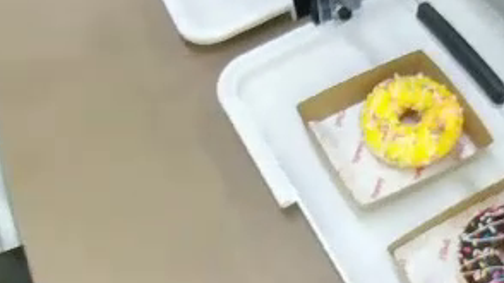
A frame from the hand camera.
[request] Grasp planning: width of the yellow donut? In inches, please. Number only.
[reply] 3.7
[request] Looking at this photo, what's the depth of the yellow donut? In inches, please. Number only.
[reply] 22.7
